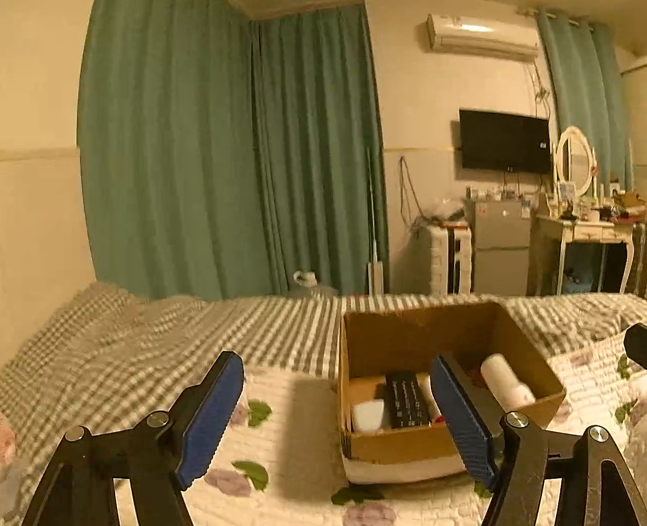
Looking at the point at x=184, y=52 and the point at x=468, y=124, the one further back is the point at x=468, y=124.
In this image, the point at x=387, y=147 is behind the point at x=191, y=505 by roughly 189 cm.
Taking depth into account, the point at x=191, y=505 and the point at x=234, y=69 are 230 cm apart.
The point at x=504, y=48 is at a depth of 161 cm.
